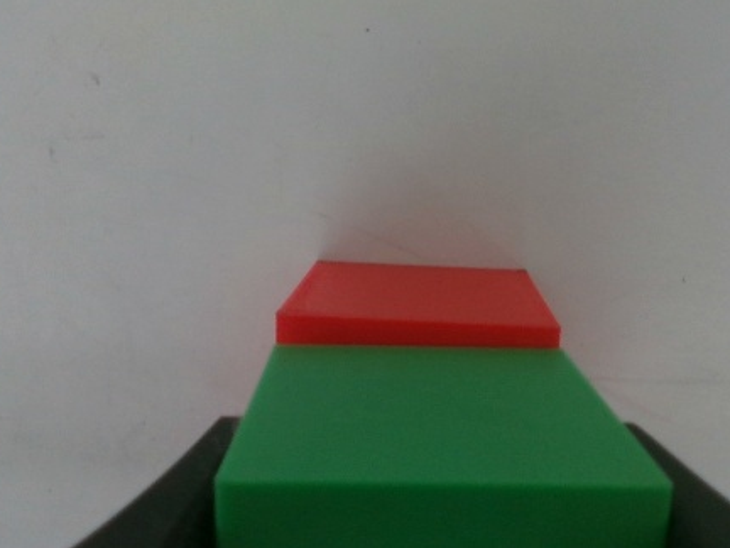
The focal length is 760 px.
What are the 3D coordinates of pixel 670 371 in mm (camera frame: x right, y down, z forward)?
(72, 23, 180)

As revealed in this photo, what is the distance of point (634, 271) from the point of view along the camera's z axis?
0.575ft

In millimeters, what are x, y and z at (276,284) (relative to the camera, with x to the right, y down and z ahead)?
(-21, 3, 184)

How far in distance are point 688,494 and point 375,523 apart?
3.8 centimetres

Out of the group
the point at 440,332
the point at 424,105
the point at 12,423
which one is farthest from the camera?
the point at 12,423

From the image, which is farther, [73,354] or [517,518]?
[73,354]

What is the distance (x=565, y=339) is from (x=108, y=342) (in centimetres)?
11.0

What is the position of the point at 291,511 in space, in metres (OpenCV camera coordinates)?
(-0.009, 0.028, 0.089)

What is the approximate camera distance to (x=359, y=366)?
131 mm

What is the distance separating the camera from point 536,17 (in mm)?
164

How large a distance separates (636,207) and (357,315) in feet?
0.234

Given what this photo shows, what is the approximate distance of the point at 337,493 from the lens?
0.089 m

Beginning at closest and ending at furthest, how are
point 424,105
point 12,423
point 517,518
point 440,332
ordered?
point 517,518 < point 440,332 < point 424,105 < point 12,423

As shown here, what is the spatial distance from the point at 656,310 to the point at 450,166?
0.059 meters

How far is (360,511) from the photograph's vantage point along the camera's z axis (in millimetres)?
90

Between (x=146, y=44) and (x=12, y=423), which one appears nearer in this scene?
(x=146, y=44)

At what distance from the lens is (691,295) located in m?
0.175

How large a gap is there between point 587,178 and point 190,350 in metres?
0.103

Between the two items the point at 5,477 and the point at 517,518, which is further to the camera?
the point at 5,477

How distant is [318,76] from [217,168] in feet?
0.103

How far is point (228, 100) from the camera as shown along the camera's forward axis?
17.3cm

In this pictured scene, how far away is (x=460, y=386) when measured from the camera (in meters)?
0.125

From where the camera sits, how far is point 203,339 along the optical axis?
0.187 meters
